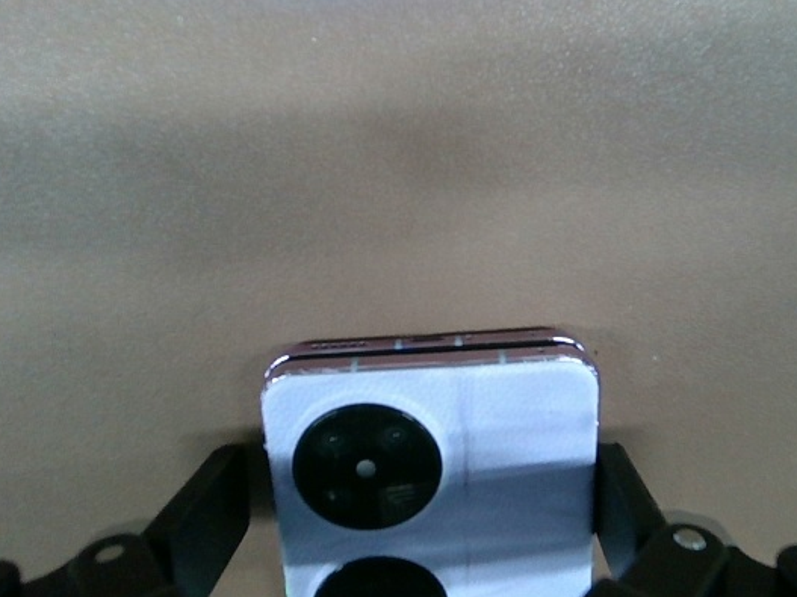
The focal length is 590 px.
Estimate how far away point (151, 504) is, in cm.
14.4
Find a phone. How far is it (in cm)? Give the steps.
Position in the image: (433, 458)
Endpoints: (271, 465), (593, 465)
Size in the image = 593 − 271 = 322 px
Physical size ≈ 7.0 cm
Depth = focal length × physical size ÷ size in the image = 590 × 7.0 ÷ 322 = 12.8 cm
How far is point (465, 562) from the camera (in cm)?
13.4
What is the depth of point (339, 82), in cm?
12.1
